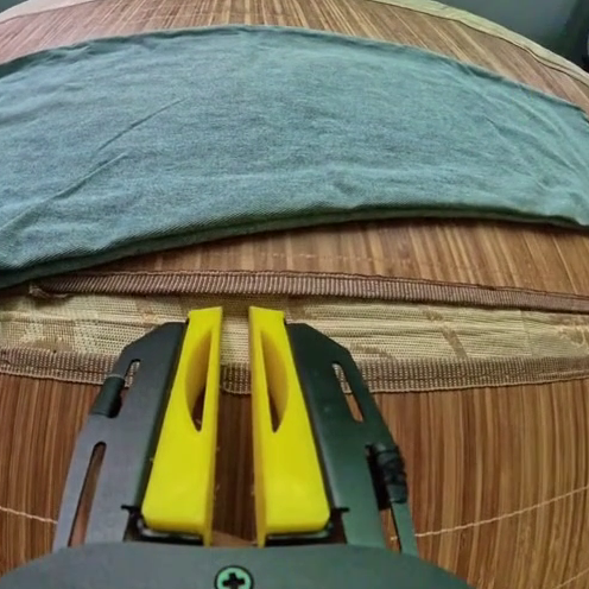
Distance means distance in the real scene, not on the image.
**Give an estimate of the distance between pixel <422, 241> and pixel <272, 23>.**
about 39.5 centimeters

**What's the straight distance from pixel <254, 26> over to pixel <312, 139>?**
about 23.6 centimeters

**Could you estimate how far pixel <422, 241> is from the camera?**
about 21.2 centimeters

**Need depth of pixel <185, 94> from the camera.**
about 25.4 centimeters

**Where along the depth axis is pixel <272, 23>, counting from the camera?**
about 38.3 centimeters

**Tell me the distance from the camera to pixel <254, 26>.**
about 33.4 centimeters

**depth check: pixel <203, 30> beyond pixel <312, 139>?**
yes

